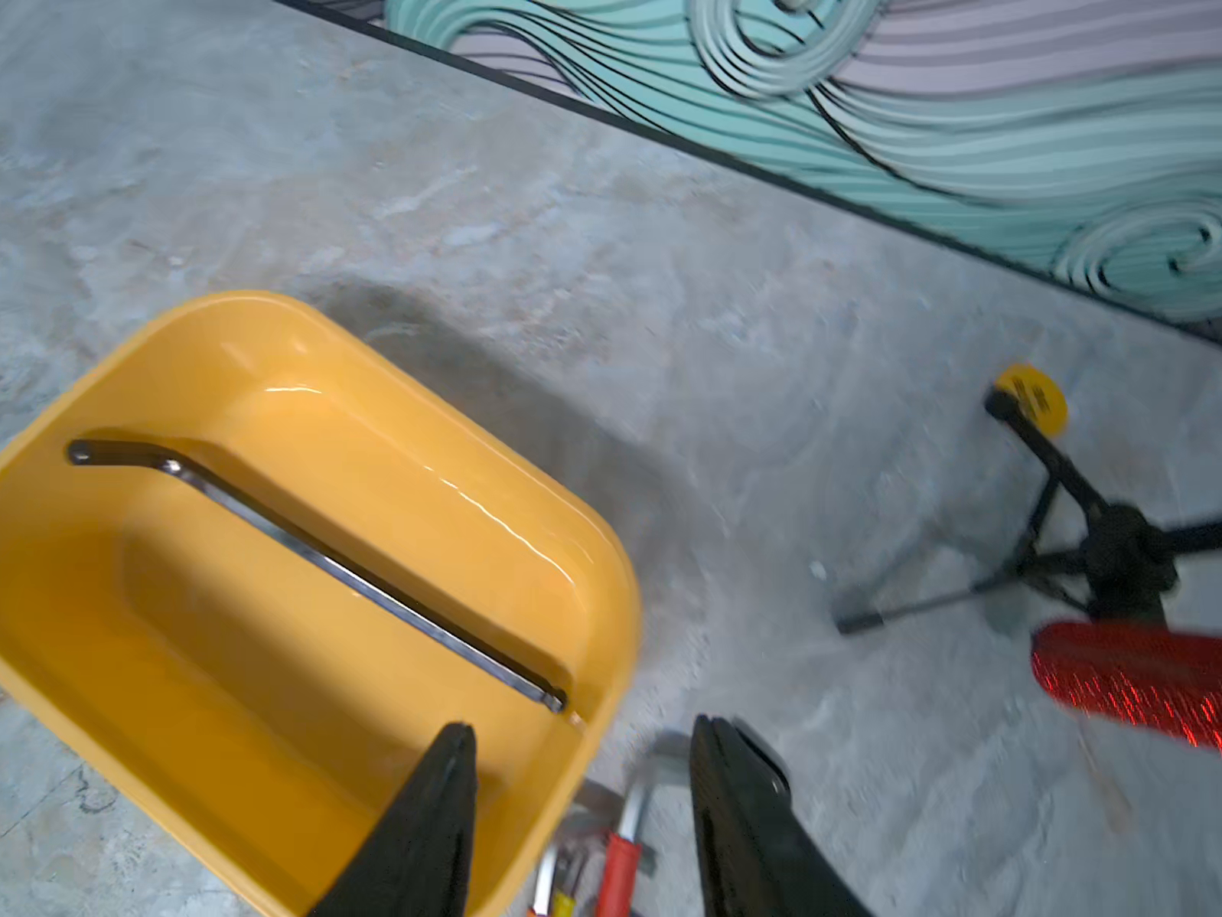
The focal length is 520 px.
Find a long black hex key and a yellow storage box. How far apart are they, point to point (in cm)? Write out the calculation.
Long black hex key: pixel (337, 567), depth ≈ 25.0 cm
Yellow storage box: pixel (67, 637), depth ≈ 21.1 cm
Difference in the image plane ≈ 9.5 cm
Depth difference = 25.0 − 21.1 = 3.9 cm
Total distance = √(difference in the image plane² + depth difference²) = √(9.5² + 3.9²) = 10.3 cm
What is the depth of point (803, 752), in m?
0.261
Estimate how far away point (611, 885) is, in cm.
22.9
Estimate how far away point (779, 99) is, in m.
0.365
